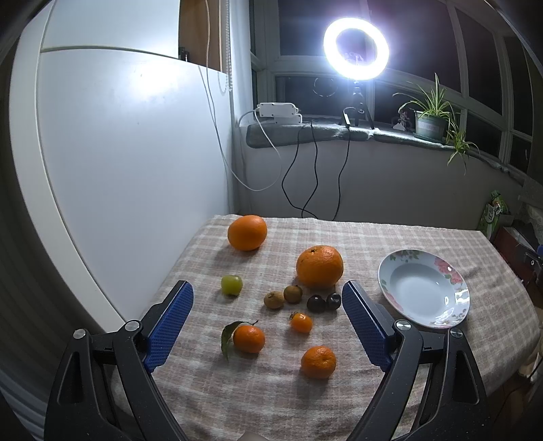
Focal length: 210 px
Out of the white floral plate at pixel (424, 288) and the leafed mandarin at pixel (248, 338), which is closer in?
The leafed mandarin is closest.
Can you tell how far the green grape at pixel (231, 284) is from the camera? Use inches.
It's about 12.0 inches away.
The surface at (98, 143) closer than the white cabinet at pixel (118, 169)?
Yep.
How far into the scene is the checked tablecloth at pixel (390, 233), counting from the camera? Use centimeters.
The checked tablecloth at pixel (390, 233) sits about 42.7 centimeters away.
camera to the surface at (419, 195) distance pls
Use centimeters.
It's about 65.7 centimeters away.
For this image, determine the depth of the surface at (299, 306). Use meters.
I'd say 0.287 meters.
